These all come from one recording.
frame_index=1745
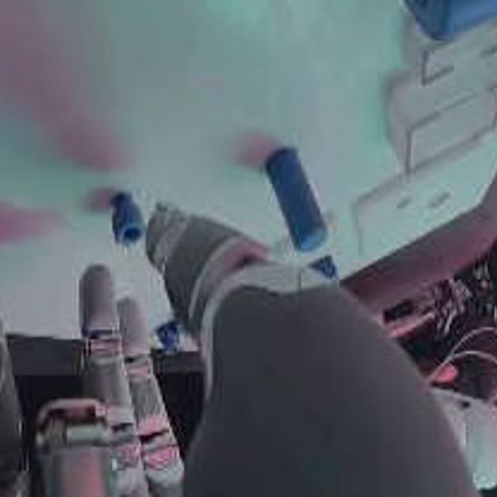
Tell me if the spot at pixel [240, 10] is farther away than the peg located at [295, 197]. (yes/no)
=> no
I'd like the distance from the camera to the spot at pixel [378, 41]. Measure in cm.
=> 13.0
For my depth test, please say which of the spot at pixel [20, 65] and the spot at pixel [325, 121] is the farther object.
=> spot at pixel [325, 121]
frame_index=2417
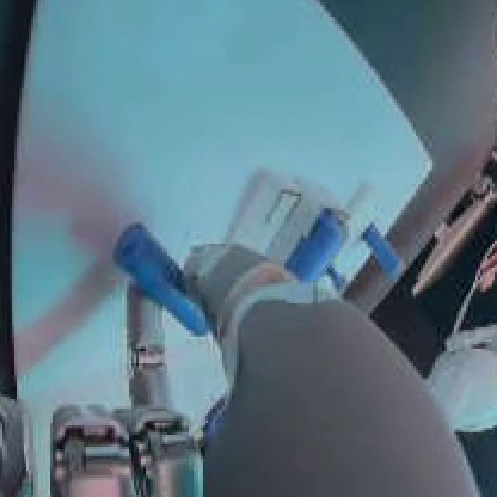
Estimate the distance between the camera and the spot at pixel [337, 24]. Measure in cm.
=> 14.1
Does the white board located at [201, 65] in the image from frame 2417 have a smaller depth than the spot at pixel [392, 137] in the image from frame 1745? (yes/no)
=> yes
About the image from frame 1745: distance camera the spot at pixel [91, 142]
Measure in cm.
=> 11.0
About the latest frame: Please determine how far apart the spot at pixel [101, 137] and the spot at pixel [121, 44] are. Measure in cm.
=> 2.5
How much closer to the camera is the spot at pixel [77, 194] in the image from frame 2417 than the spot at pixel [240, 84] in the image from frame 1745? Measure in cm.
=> 2.1
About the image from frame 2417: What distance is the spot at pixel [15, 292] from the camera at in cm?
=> 10.1
